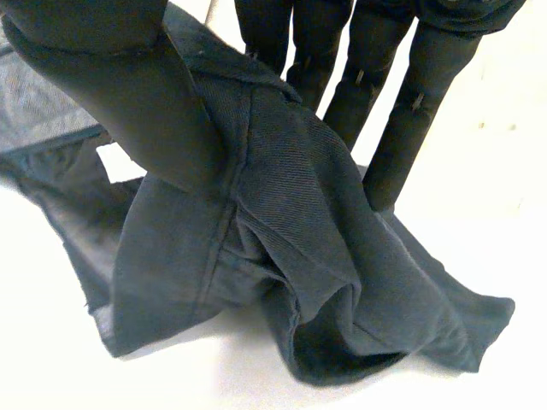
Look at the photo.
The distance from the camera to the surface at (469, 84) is 51.8 cm.
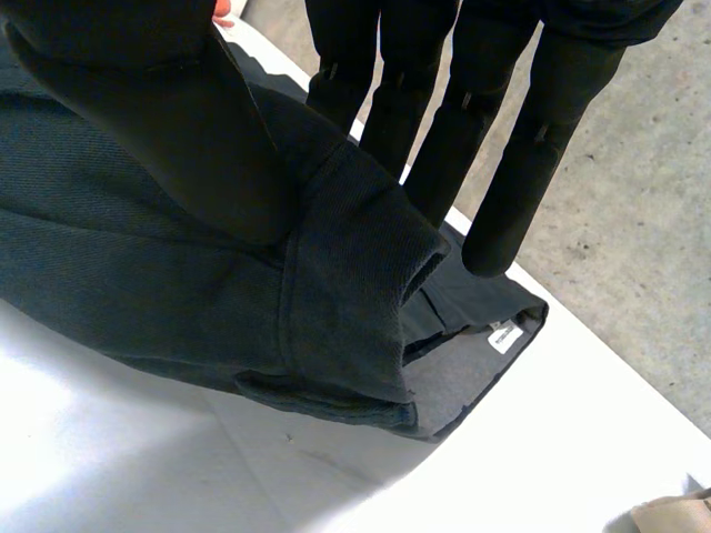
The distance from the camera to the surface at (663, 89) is 51.2 cm.
